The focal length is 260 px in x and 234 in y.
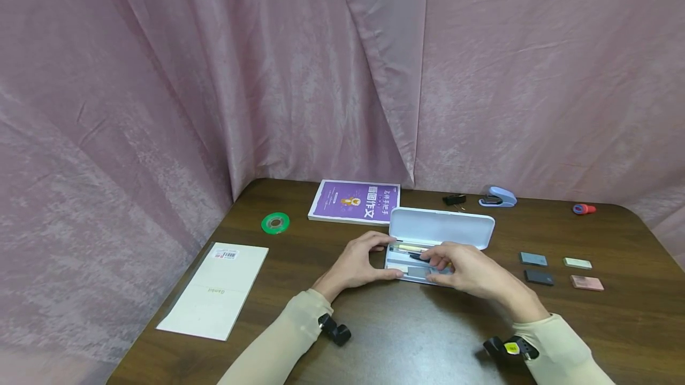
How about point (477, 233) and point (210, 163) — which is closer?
point (477, 233)

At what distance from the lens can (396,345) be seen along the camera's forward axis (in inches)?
17.14

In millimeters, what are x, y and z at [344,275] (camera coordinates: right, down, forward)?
(-2, 172, 475)

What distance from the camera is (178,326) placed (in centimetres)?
48.1

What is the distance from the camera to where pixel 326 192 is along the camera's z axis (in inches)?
28.26

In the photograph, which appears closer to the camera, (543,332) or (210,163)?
(543,332)

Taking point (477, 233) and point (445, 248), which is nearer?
point (445, 248)

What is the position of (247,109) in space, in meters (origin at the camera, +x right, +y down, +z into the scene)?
(-0.209, -0.194, 0.551)

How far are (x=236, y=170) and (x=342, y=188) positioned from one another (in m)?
0.282

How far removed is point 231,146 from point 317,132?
204mm

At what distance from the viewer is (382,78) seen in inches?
18.35

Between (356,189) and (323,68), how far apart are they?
1.134 ft

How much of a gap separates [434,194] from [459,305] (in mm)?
313

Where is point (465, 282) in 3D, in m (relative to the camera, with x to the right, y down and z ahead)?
(0.191, 0.162, 0.411)

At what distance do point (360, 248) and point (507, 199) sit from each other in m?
0.399

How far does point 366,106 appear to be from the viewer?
21.37 inches

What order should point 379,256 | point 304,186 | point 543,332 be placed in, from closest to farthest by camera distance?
point 543,332 → point 379,256 → point 304,186

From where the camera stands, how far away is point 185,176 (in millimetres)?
563

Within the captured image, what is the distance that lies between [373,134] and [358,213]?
21.7 centimetres

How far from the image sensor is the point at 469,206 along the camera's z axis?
0.659 metres

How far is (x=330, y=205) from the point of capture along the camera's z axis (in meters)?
0.676

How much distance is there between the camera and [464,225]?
1.713 feet

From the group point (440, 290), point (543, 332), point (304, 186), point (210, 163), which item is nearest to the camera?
point (543, 332)
